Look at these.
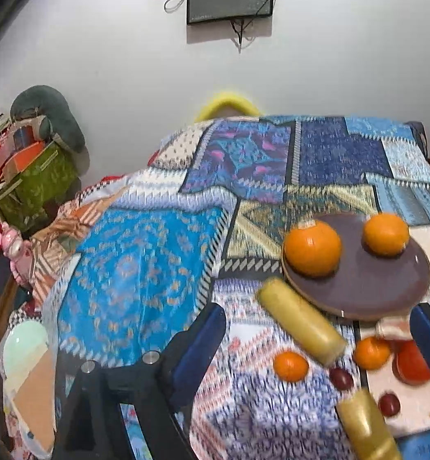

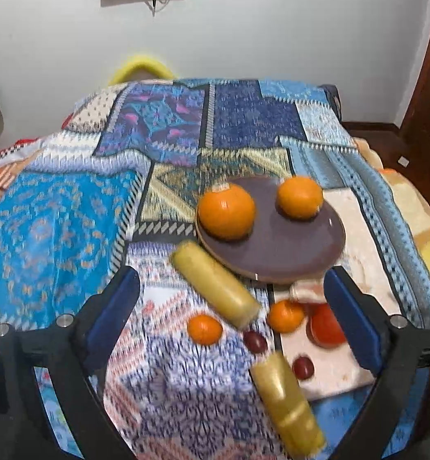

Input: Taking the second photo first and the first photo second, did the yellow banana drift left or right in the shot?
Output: Right.
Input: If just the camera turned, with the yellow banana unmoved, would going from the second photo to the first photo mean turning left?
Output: Yes.
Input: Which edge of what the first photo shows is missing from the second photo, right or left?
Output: Left.
